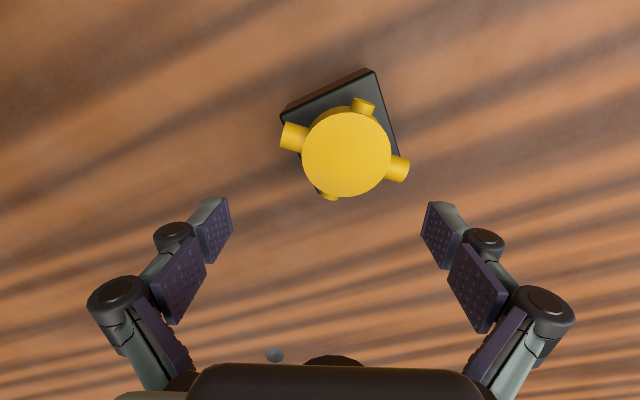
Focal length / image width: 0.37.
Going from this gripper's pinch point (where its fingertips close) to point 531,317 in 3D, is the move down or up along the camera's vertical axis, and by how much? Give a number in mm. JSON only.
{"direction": "down", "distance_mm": 26}

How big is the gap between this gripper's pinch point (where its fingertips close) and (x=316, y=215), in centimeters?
5.7

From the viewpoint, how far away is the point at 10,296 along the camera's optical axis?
0.257 m

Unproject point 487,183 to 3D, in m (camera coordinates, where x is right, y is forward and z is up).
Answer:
(0.118, 0.178, 0.012)

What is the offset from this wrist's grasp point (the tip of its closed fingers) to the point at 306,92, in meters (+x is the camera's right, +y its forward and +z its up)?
(-0.012, 0.011, 0.073)

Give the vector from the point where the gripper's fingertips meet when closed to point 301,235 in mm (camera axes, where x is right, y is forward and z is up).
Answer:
(-19, 67, -20)

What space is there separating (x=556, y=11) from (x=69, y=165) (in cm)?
31.1

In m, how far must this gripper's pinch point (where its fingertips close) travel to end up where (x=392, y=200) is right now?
0.070

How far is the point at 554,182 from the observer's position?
6.94 inches

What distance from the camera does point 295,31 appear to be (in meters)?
0.136

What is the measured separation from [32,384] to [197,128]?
486 millimetres

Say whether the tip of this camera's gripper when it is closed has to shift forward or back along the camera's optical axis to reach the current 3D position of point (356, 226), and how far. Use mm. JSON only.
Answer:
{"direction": "forward", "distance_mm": 60}

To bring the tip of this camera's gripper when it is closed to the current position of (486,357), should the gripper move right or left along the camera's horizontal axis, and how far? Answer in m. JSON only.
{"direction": "right", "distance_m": 0.038}

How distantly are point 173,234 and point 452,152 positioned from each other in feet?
0.549

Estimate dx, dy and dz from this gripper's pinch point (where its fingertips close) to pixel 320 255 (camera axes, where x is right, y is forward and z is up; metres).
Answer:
(-0.003, 0.077, -0.039)

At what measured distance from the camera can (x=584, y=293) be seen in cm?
23.2

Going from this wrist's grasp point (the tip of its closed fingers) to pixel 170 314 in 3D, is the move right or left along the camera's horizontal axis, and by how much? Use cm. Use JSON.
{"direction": "left", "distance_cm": 5.7}

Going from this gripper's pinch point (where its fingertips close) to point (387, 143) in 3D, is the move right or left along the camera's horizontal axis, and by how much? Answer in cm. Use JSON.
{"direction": "right", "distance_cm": 2.6}

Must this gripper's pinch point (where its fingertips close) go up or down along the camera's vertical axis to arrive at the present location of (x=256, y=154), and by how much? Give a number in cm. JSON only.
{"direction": "up", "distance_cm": 4.0}

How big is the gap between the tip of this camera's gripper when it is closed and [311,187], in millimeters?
48
